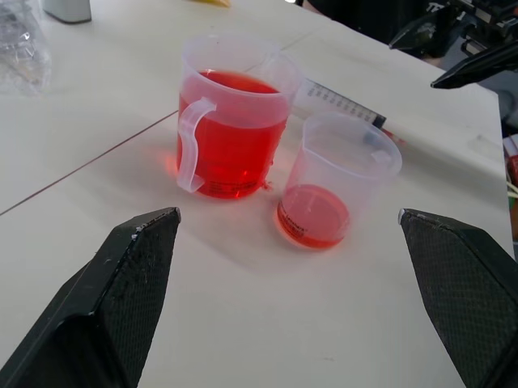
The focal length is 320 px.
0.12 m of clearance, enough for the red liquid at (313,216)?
yes
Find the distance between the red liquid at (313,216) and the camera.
The red liquid at (313,216) sits about 23.3 cm away.
